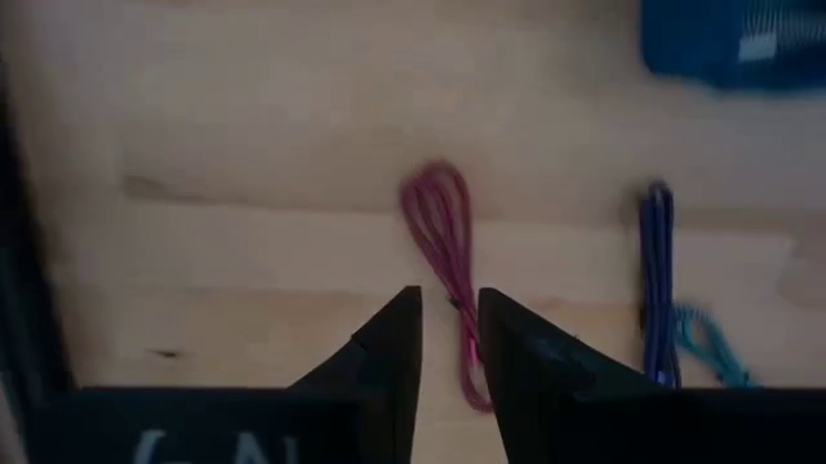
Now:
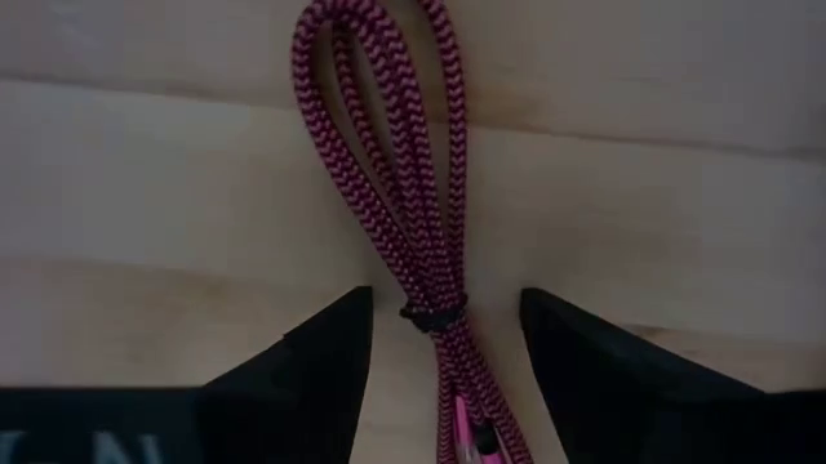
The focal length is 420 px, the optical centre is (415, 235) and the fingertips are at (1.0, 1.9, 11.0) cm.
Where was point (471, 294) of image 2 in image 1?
[474, 289]
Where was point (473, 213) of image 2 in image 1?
[475, 253]
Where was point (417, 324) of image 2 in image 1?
[455, 305]
